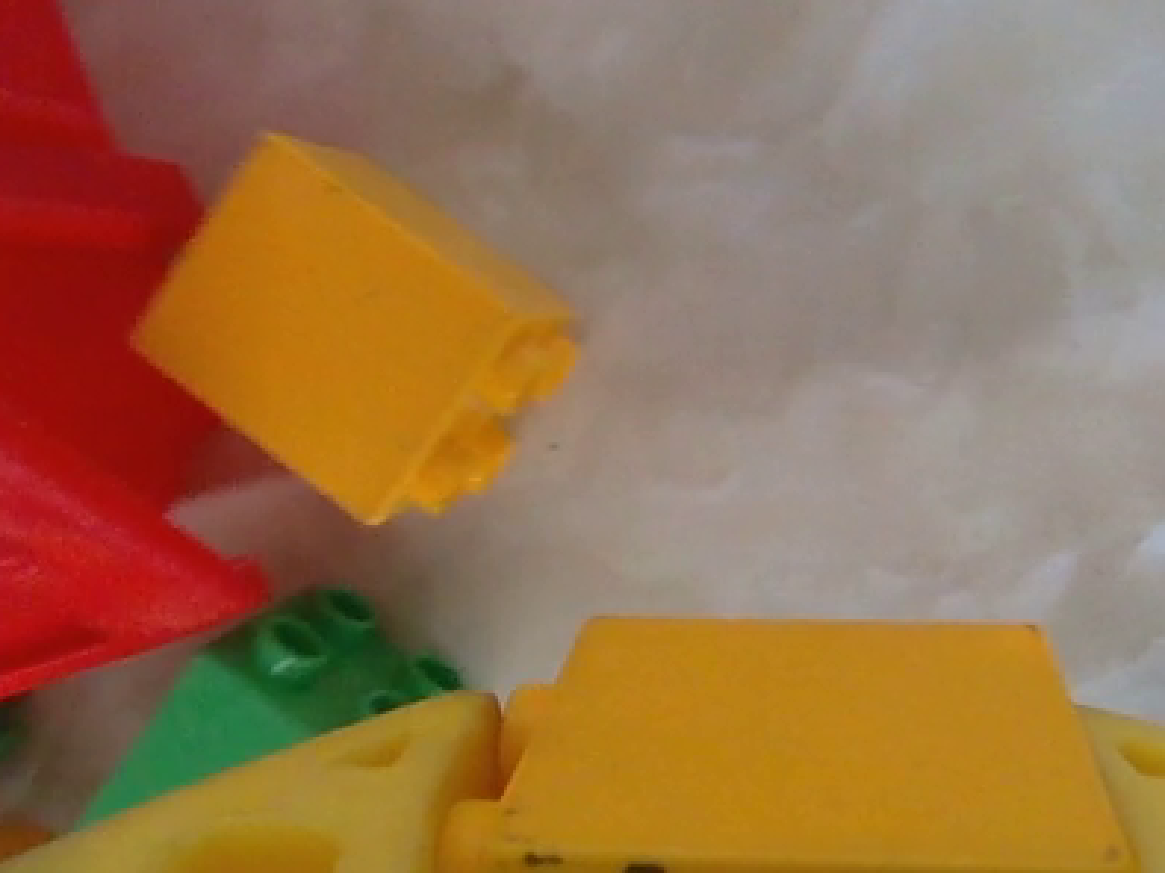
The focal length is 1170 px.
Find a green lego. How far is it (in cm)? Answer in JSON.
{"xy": [305, 668], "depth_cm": 14.5}
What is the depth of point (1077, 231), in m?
0.16
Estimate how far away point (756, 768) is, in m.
0.07
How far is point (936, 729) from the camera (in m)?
0.07
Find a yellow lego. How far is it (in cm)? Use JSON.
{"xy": [343, 325], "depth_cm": 13.8}
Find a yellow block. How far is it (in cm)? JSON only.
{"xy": [756, 821], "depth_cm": 6.5}
